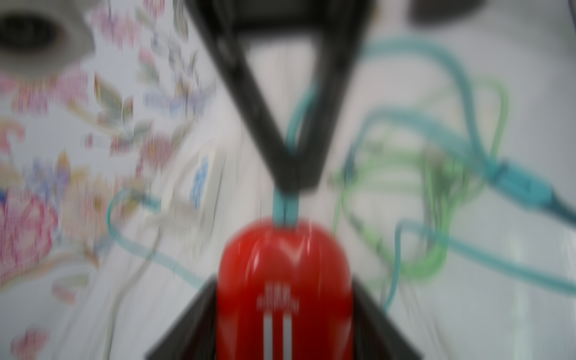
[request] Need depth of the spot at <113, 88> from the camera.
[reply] Around 494 mm.
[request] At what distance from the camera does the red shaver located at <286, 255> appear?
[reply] It's 68 mm away.
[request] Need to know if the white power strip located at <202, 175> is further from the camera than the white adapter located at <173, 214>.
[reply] Yes.
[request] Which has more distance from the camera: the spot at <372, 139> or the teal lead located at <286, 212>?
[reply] The spot at <372, 139> is more distant.
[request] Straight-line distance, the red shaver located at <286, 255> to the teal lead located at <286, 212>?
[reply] Straight line: 14 mm.
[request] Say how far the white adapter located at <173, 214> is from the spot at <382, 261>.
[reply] Looks like 257 mm.
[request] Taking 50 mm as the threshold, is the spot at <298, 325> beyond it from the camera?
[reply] Yes.
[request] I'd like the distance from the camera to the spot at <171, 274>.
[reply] The camera is 321 mm from the spot at <171, 274>.
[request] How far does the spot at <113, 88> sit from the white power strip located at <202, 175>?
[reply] Around 354 mm, point to point.
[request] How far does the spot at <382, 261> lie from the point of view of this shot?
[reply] Close to 188 mm.
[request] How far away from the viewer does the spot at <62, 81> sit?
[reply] It's about 429 mm away.
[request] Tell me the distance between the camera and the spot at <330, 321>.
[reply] The depth is 67 mm.
